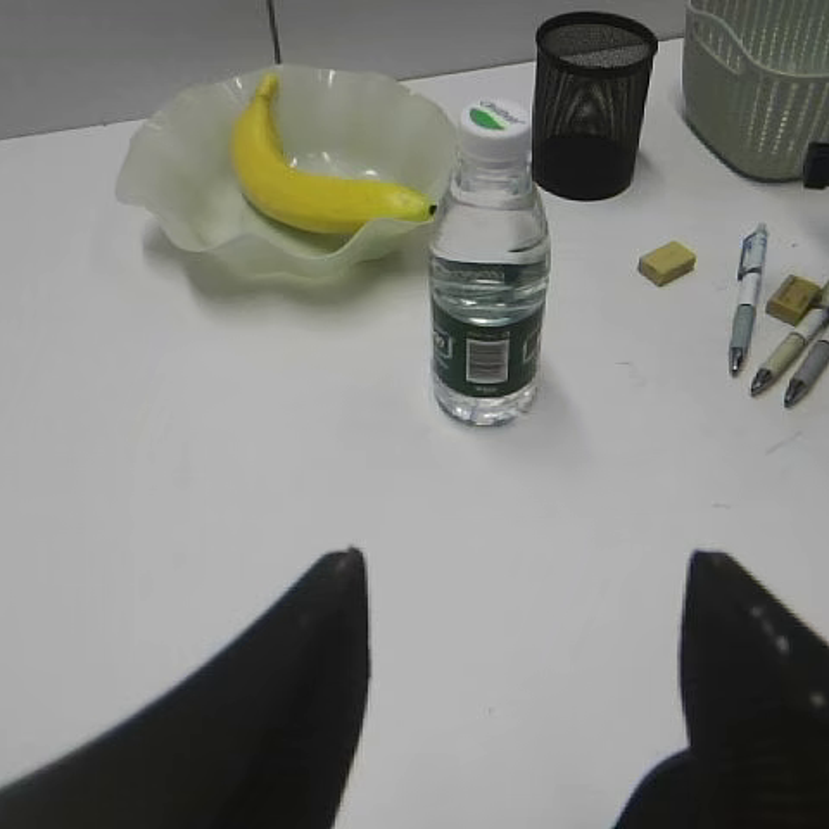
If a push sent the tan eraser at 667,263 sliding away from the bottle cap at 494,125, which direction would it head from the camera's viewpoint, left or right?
right
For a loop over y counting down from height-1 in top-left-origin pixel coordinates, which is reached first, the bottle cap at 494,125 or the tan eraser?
the tan eraser
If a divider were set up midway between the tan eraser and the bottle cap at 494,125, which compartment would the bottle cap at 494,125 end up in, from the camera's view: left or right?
left
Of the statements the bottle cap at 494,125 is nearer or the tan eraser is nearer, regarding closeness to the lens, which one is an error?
the tan eraser is nearer
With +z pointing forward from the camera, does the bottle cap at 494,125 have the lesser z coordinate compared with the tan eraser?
yes
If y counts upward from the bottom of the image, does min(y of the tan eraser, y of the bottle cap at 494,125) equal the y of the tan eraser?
yes
